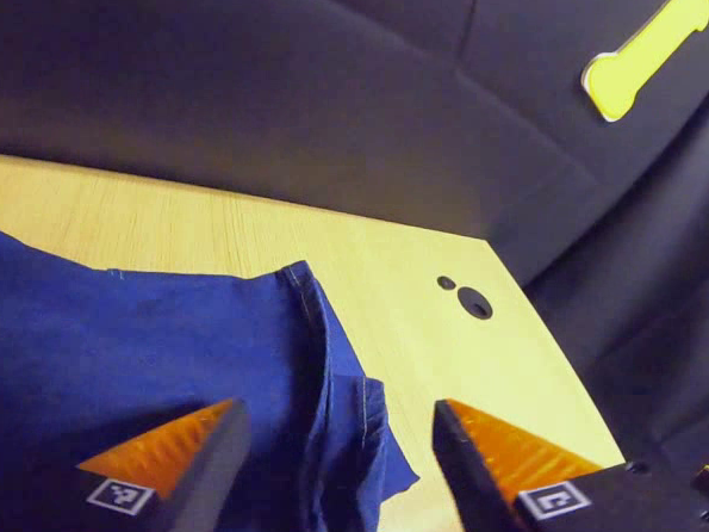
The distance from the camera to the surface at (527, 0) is 7.6 inches.
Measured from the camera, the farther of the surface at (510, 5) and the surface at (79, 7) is the surface at (510, 5).
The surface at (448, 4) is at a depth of 7.7 inches.
